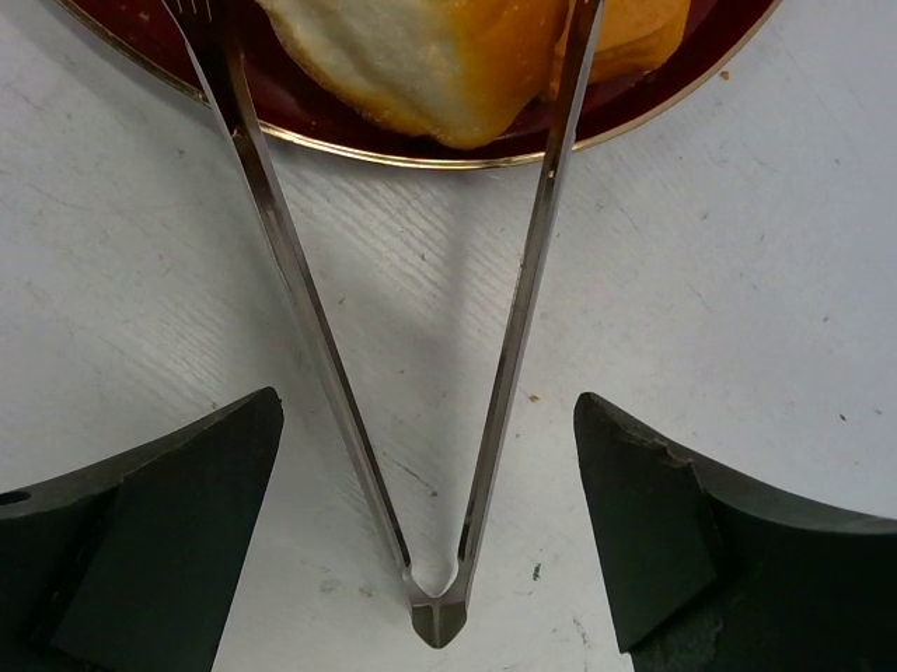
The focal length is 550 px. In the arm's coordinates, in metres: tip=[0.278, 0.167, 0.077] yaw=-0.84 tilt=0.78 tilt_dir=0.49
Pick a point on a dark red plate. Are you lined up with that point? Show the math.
Dark red plate: at (659, 102)
Going straight down, the gripper lands at: (395, 367)
Gap right in the picture ≈ 0.086 m
Gap up in the picture ≈ 0.094 m
Picture right, in the arm's axes = (cos(yaw), sin(yaw)) = (cos(-0.84), sin(-0.84)) = (0.667, -0.745)
Picture up, in the arm's axes = (-sin(yaw), cos(yaw)) = (0.745, 0.667)
Move = gap right × picture right + gap up × picture up = 0.086 × (0.667, -0.745) + 0.094 × (0.745, 0.667) = (0.127, -0.001) m
New position = tip + move = (0.278, 0.167) + (0.127, -0.001) = (0.405, 0.166) m
Distance to move = √(0.127² + (-0.001)²) = 0.127 m
Lined up (within 0.02 m)? 0.127 ≥ 0.02, so no
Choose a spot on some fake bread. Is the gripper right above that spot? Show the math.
Fake bread: at (422, 63)
Going straight down, the gripper lands at: (395, 367)
Gap right in the picture ≈ -0.003 m
Gap up in the picture ≈ 0.086 m
Picture right, in the arm's axes = (cos(yaw), sin(yaw)) = (cos(-0.84), sin(-0.84)) = (0.667, -0.745)
Picture up, in the arm's axes = (-sin(yaw), cos(yaw)) = (0.745, 0.667)
Move = gap right × picture right + gap up × picture up = -0.003 × (0.667, -0.745) + 0.086 × (0.745, 0.667) = (0.062, 0.060) m
New position = tip + move = (0.278, 0.167) + (0.062, 0.060) = (0.340, 0.227) m
Distance to move = √(0.062² + 0.060²) = 0.086 m
Lined up (within 0.02 m)? 0.086 ≥ 0.02, so no
